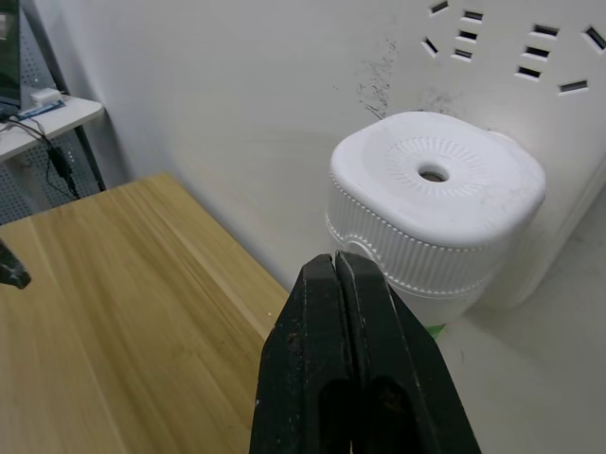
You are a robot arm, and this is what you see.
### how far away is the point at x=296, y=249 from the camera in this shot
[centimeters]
~37.2 cm

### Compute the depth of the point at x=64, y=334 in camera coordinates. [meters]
~0.349 m

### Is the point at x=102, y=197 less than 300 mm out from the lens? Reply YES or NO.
NO

